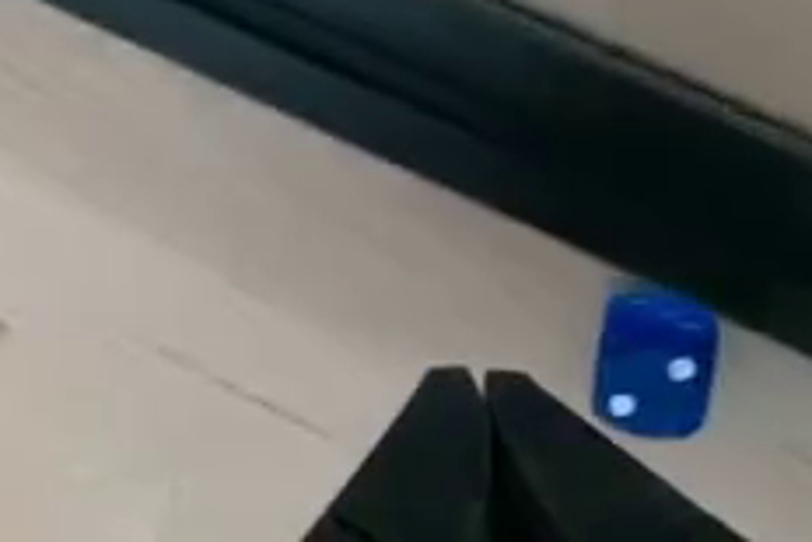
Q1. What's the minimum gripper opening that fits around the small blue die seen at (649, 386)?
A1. 1.4 centimetres

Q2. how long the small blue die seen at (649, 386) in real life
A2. 1.9 centimetres

